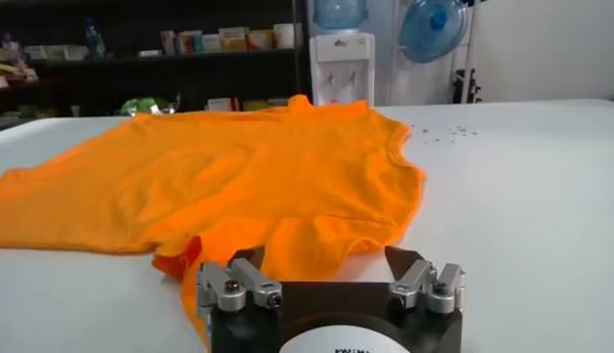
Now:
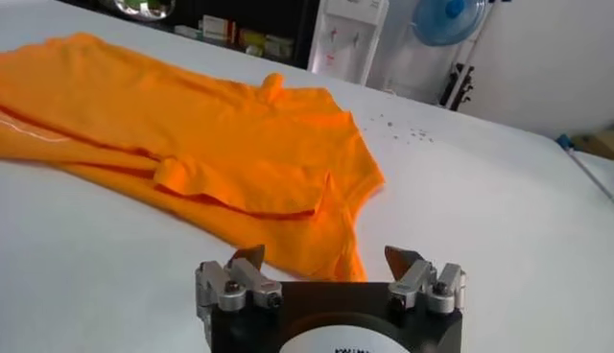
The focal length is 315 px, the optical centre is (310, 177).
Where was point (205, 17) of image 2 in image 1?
[210, 101]
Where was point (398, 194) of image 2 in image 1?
[469, 191]
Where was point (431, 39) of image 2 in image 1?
[424, 55]
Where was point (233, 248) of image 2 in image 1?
hidden
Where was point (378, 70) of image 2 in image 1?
[381, 99]
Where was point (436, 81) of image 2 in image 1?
[440, 94]
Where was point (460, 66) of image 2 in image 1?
[462, 72]
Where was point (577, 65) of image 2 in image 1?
[578, 36]
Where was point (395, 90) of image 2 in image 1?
hidden
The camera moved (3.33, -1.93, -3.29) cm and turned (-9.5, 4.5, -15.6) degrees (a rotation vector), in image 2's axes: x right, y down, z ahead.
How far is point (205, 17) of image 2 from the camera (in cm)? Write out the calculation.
In image 1: (210, 101)
Lens distortion: small
With the camera's turn undone = (210, 101) rotated by (9.5, -4.5, 15.6) degrees = (209, 10)
Shift in y = 10 - 17 = -7 px, too small to triangulate
Depth by eye ≈ 178.8 cm
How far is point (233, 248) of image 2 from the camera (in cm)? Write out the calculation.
In image 1: hidden, so can't triangulate
Depth by eye ≈ 26.2 cm
